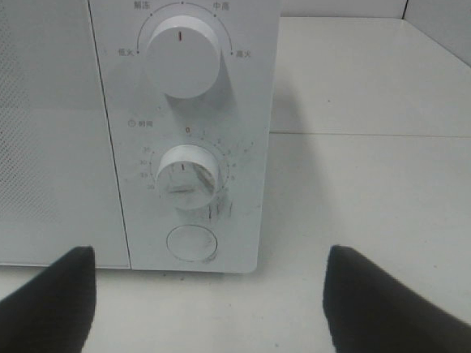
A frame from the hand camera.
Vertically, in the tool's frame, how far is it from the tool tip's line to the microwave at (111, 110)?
Up: 2.2 centimeters
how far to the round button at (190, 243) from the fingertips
16.6 centimeters
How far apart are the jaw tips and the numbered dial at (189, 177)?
11.7 centimeters
